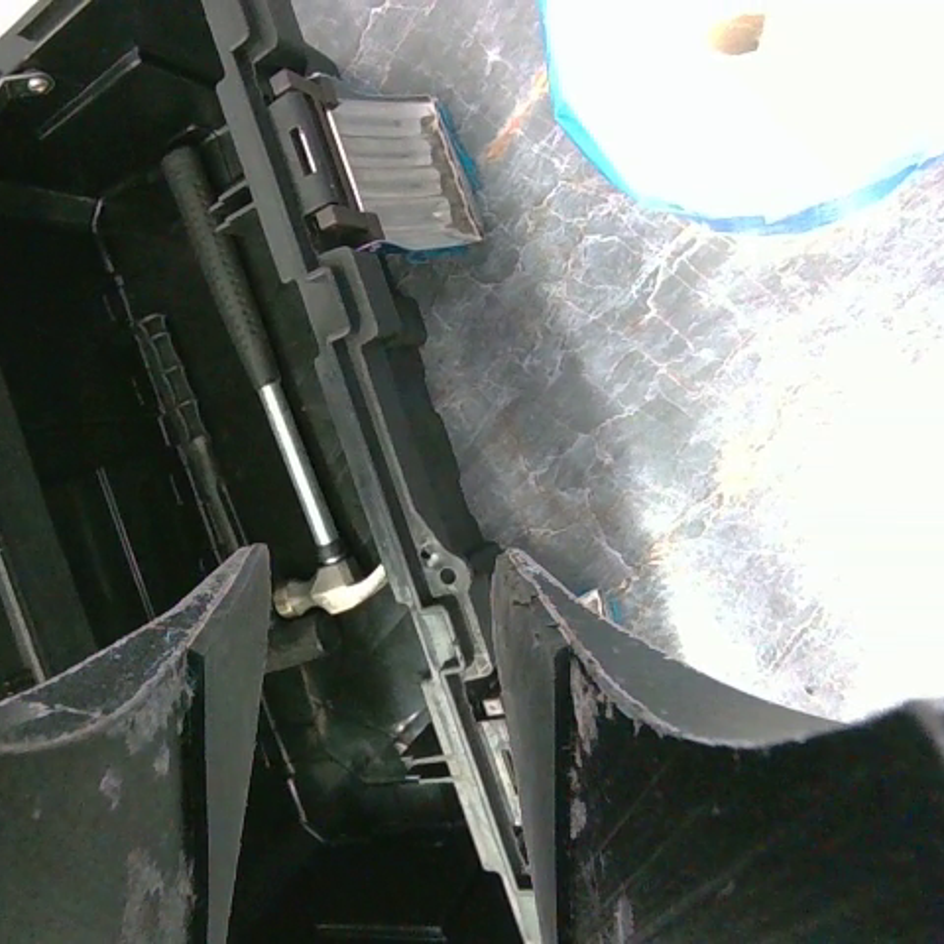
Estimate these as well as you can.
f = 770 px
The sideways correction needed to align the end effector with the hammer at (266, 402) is 57 millimetres left.
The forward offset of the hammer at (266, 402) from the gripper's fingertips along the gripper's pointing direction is 191 millimetres.
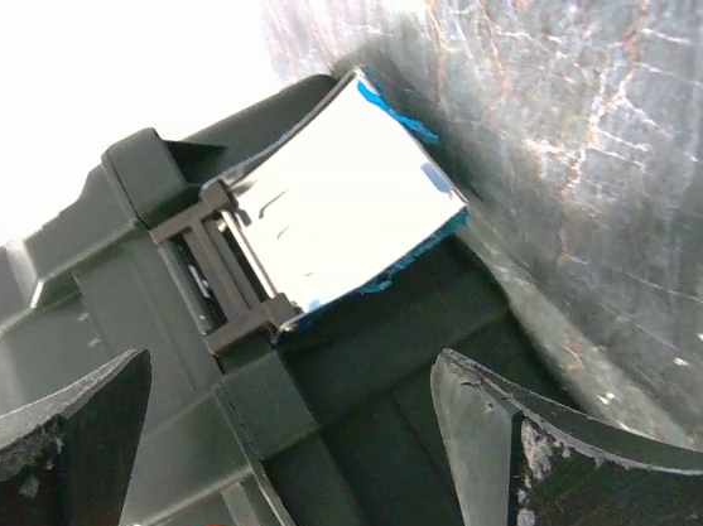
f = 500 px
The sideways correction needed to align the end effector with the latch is 15 millimetres right.
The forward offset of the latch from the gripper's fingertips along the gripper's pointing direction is 58 millimetres.
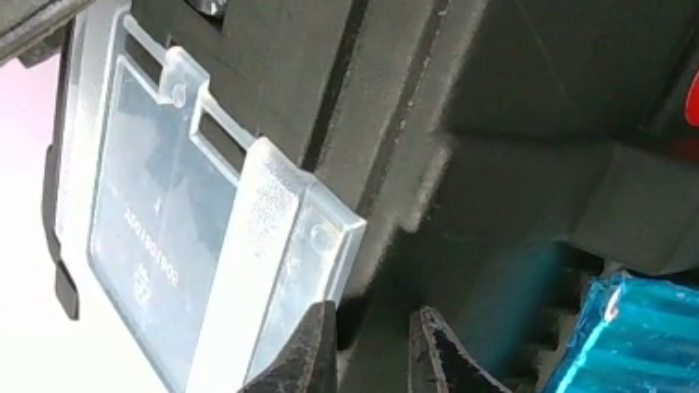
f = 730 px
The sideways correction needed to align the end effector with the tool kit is 27 millimetres right.
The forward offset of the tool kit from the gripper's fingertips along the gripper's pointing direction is 22 millimetres.
